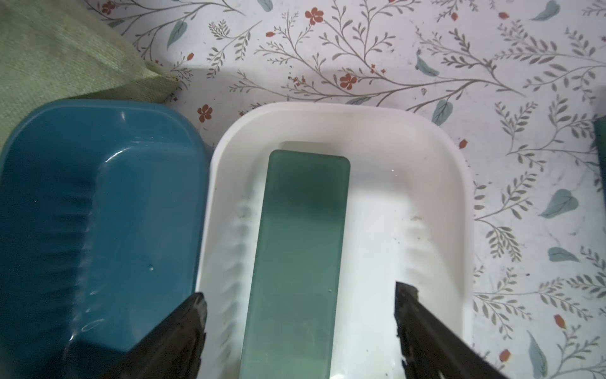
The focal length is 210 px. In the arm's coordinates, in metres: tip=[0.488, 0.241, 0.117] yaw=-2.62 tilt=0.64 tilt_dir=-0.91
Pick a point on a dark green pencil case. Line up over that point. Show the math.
Dark green pencil case: pixel (295, 256)
Going straight down, the gripper lands at: (311, 271)
Offset right in the picture ~ -0.012 m
Offset up in the picture ~ 0.011 m
Picture right, in the arm's axes = (cos(yaw), sin(yaw)) = (cos(-2.62), sin(-2.62)) = (-0.867, -0.498)
Picture up, in the arm's axes = (-sin(yaw), cos(yaw)) = (0.498, -0.867)
Move = offset right * picture right + offset up * picture up = -0.012 * (-0.867, -0.498) + 0.011 * (0.498, -0.867) = (0.016, -0.004) m
New position = tip + move = (0.488, 0.241) + (0.016, -0.004) = (0.504, 0.237) m
Length of the move = sqrt(0.016**2 + (-0.004)**2) = 0.016 m
Lined up before the move (within 0.02 m)? 0.016 < 0.02, so yes
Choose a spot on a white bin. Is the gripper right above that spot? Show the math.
White bin: pixel (436, 196)
Going straight down, the gripper lands at: (311, 271)
Offset right in the picture ~ 0.092 m
Offset up in the picture ~ 0.053 m
Picture right, in the arm's axes = (cos(yaw), sin(yaw)) = (cos(-2.62), sin(-2.62)) = (-0.867, -0.498)
Picture up, in the arm's axes = (-sin(yaw), cos(yaw)) = (0.498, -0.867)
Move = offset right * picture right + offset up * picture up = 0.092 * (-0.867, -0.498) + 0.053 * (0.498, -0.867) = (-0.053, -0.092) m
New position = tip + move = (0.488, 0.241) + (-0.053, -0.092) = (0.435, 0.149) m
Length of the move = sqrt((-0.053)**2 + (-0.092)**2) = 0.106 m
Lined up (within 0.02 m)? 0.106 >= 0.02, so no
